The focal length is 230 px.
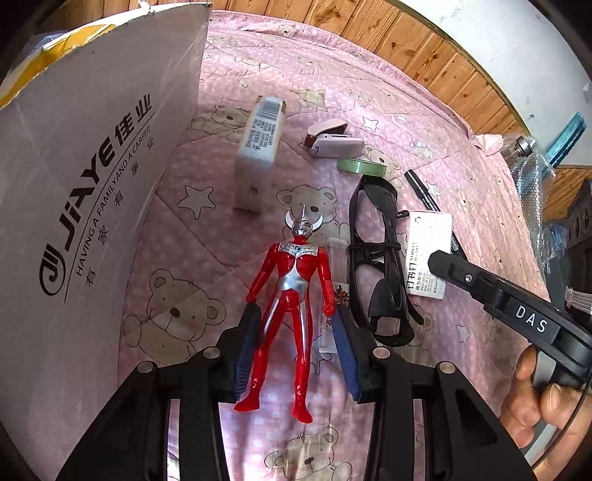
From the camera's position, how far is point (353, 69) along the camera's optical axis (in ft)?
1.235

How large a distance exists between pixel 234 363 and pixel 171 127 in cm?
16.0

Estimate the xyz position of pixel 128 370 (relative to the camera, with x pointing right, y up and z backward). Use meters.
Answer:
(-0.100, -0.071, -0.094)

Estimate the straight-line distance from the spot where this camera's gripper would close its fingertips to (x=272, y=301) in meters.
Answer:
0.022

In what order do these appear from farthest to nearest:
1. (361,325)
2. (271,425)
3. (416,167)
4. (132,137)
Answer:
(416,167)
(361,325)
(271,425)
(132,137)

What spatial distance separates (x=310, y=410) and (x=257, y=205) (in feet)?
0.465

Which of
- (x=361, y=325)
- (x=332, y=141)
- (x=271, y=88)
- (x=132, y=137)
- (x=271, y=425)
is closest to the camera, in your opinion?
(x=132, y=137)

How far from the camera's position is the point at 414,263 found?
0.183 m

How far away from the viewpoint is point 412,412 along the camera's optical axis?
0.047m

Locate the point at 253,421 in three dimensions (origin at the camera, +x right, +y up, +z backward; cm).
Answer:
(-2.5, -10.1, -10.5)

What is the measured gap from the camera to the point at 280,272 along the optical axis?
0.120 metres

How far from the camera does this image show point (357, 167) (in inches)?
7.10

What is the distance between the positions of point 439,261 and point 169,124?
0.724 feet

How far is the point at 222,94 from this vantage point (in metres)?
0.207

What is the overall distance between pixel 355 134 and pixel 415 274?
0.589 feet

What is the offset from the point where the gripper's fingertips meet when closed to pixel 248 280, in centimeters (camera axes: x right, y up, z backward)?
(-3.0, 1.6, -1.0)

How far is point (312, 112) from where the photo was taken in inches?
9.34

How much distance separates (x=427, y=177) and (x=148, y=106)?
0.321 m

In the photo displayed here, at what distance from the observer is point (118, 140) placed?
0.071 metres

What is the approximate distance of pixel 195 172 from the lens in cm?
15.9

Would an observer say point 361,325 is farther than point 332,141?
No

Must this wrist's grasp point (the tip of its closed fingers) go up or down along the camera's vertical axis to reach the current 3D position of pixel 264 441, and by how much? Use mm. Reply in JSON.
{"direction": "down", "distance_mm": 79}

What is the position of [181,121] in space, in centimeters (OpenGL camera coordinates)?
(-9.5, 10.8, -14.9)

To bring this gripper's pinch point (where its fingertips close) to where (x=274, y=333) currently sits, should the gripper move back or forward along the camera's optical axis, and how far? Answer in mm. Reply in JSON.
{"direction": "back", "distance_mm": 19}

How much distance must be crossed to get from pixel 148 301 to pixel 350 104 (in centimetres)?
34.2

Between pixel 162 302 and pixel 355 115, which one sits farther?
pixel 355 115

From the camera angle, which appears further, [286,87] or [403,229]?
[286,87]
